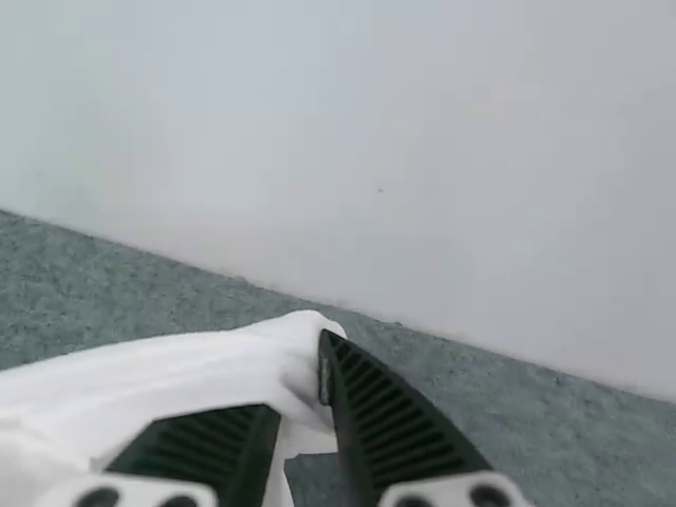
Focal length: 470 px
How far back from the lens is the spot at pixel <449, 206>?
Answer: Close to 349 mm.
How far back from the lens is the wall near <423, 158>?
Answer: Close to 324 mm.
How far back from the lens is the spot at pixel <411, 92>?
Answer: Close to 292 mm.
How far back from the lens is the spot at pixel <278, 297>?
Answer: Close to 401 mm.
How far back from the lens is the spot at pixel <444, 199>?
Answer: Close to 345 mm.
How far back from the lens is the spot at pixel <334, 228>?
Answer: Close to 373 mm.
